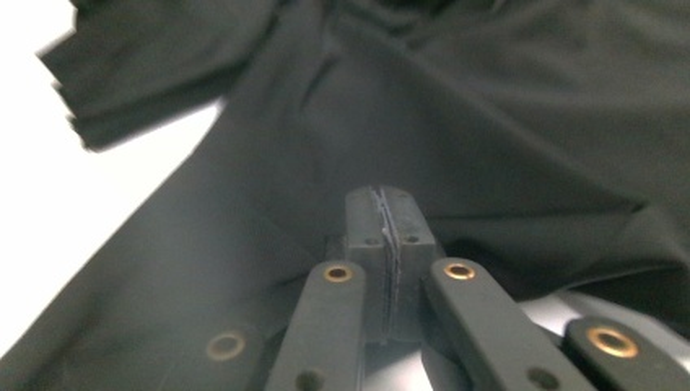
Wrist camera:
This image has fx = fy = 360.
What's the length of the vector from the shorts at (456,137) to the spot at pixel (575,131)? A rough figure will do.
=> 6 cm
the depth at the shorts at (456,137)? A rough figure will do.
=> 14 cm
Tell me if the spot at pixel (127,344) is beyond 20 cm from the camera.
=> no
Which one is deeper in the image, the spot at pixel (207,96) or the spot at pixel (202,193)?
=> the spot at pixel (207,96)
